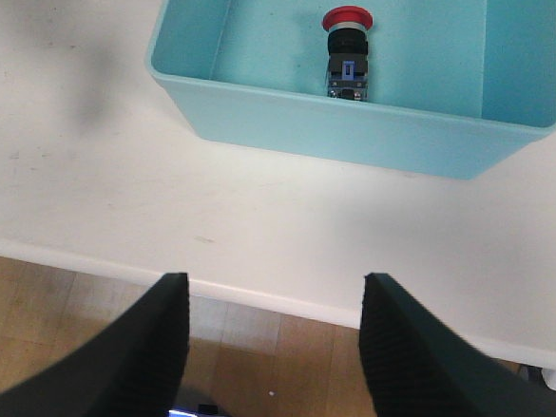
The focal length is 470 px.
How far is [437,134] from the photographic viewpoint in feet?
0.929

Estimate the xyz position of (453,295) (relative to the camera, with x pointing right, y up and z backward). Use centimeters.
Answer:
(12.5, -6.2, -33.9)

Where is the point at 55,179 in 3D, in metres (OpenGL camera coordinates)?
(-0.172, 0.023, -0.364)

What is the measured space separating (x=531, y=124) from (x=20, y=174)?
36.3 cm

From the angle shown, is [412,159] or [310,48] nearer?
[412,159]

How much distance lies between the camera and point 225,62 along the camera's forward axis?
38.6 cm

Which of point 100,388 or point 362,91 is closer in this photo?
point 100,388

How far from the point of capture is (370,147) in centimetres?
32.5

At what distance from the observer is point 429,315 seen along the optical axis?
9.3 centimetres

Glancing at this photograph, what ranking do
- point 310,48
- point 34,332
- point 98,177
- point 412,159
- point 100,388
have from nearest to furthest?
point 100,388 < point 412,159 < point 98,177 < point 310,48 < point 34,332

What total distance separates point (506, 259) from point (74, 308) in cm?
92.8

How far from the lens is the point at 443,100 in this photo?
371mm

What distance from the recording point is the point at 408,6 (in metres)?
0.397

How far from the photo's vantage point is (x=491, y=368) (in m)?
0.076

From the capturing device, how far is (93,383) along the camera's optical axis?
2.69 inches

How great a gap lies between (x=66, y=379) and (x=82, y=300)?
105.3 centimetres

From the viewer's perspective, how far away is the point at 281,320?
40.14 inches

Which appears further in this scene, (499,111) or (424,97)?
(424,97)

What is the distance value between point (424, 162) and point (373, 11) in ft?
0.490

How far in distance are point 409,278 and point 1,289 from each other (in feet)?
3.261

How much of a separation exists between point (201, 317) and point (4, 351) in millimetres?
415

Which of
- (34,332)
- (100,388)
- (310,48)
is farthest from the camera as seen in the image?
(34,332)

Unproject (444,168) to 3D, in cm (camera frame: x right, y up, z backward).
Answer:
(12.0, 2.9, -34.0)
